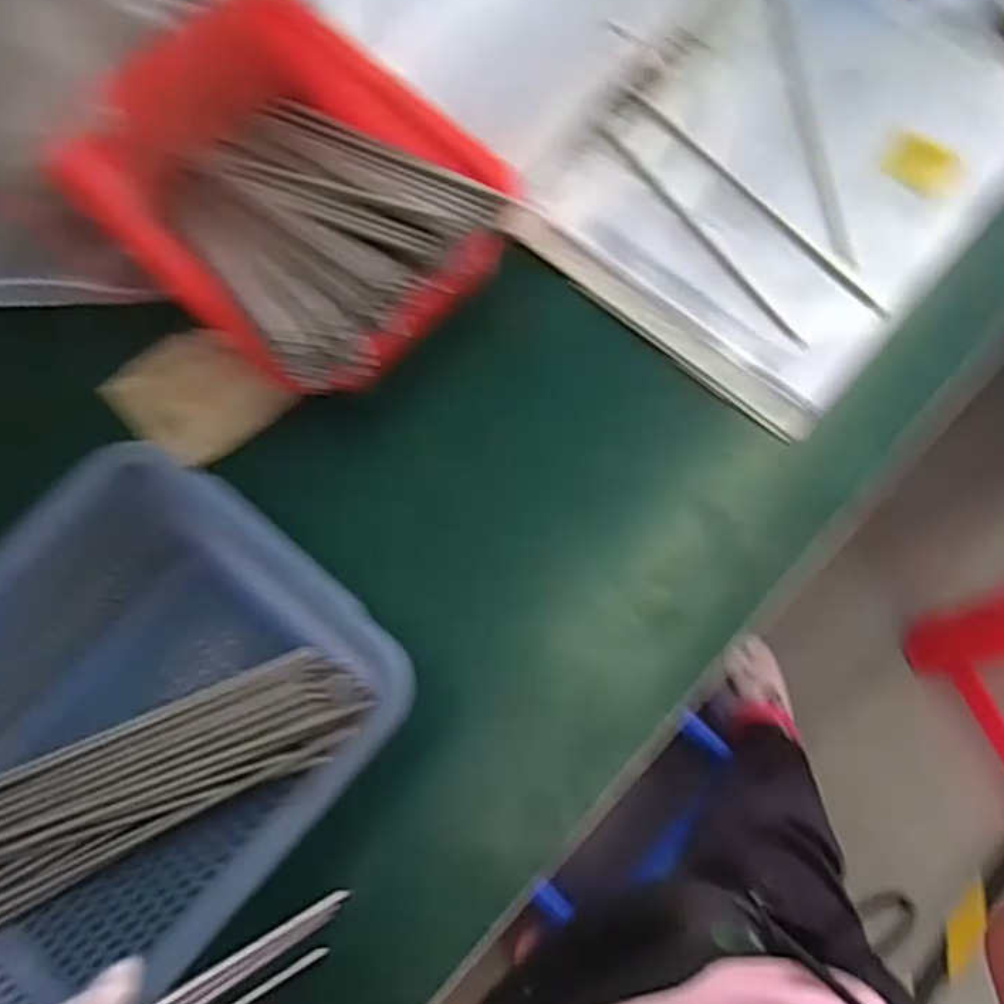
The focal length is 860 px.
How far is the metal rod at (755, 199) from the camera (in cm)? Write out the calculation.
Opposite edges: (639, 99), (887, 314)
Physical span ≈ 22.9 cm
Apparent span = √((887 − 639)² + (314 − 99)²) = 328 px
Distance = focal length × physical span ÷ apparent span = 860 × 22.9 ÷ 328 = 60.0 cm
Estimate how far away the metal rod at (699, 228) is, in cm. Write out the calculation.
Opposite edges: (604, 131), (806, 348)
Physical span ≈ 20.6 cm
Apparent span = √((806 − 604)² + (348 − 131)²) = 296 px
Distance = focal length × physical span ÷ apparent span = 860 × 20.6 ÷ 296 = 59.9 cm
